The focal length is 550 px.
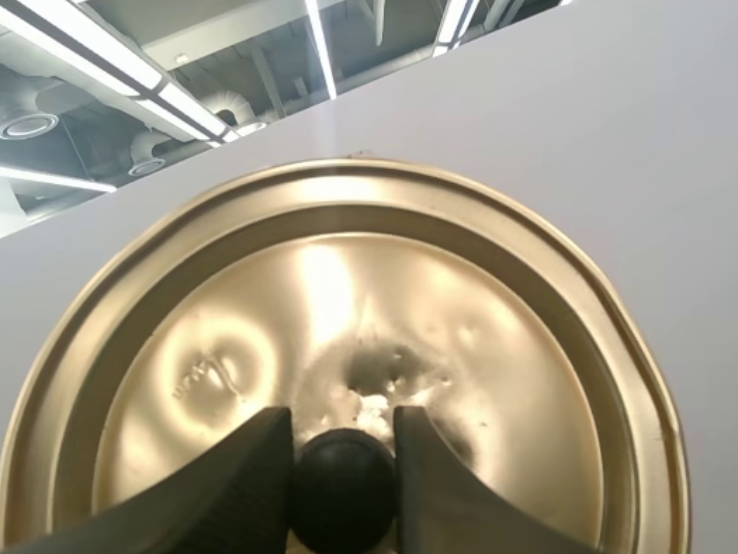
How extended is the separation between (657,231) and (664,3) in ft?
0.49

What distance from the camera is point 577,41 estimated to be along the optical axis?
1.033 feet

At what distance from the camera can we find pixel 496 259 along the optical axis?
145mm

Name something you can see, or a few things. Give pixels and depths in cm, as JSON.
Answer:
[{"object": "lid", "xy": [505, 367], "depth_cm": 14.2}]

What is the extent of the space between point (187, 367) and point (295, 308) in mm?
32

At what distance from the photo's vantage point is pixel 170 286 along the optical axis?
14.7 cm

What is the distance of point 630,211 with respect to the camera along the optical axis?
280 millimetres

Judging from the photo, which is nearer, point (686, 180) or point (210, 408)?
point (210, 408)

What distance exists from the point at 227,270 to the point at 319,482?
0.211ft

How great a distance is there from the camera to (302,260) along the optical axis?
15.1 cm

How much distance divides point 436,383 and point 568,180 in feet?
0.62

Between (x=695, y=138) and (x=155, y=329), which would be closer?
(x=155, y=329)

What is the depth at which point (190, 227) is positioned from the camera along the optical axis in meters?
0.15

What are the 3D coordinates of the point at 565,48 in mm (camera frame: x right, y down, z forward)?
(114, -133, 314)

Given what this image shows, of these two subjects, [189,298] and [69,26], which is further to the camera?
[69,26]

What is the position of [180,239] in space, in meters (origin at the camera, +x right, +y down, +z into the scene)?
(-0.049, -0.010, 0.147)

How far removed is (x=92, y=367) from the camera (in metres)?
0.14

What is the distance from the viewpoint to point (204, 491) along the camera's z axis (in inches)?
3.29
